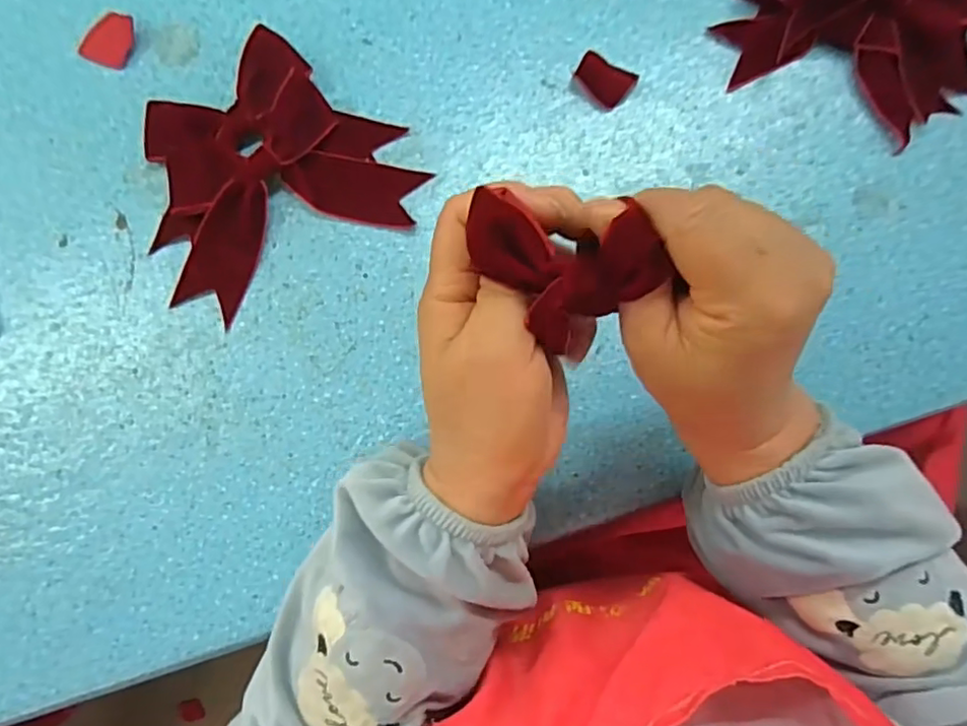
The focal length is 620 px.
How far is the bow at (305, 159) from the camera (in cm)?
37.5
